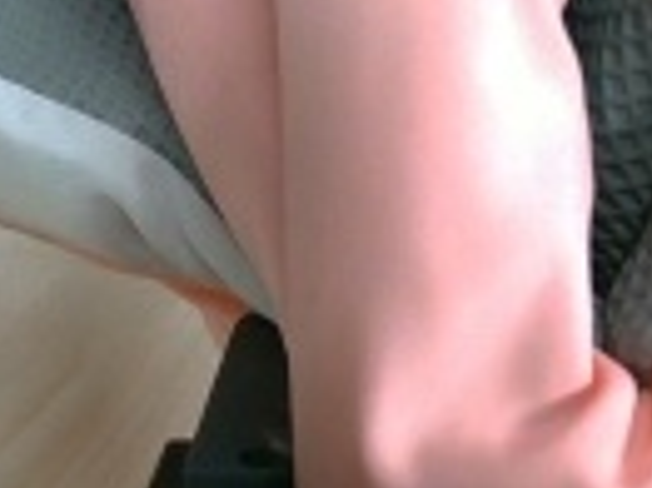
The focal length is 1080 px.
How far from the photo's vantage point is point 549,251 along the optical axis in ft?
0.229

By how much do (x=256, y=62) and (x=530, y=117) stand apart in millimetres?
22

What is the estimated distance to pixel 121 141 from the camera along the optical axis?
8.5cm

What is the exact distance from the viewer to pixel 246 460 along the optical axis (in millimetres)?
79

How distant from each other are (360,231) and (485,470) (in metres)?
0.017

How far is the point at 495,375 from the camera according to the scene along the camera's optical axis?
0.069 m

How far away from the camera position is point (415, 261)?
0.226ft

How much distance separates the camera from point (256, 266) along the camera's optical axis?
82 millimetres

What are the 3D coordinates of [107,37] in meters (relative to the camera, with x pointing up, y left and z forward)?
(0.016, 0.017, 0.089)

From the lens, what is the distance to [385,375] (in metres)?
0.069

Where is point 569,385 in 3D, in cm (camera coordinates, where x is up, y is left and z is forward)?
(-0.9, -1.6, 6.9)

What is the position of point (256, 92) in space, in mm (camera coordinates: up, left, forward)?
(11, 5, 80)

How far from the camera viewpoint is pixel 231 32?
8.1cm

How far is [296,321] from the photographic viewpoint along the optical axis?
0.075 m
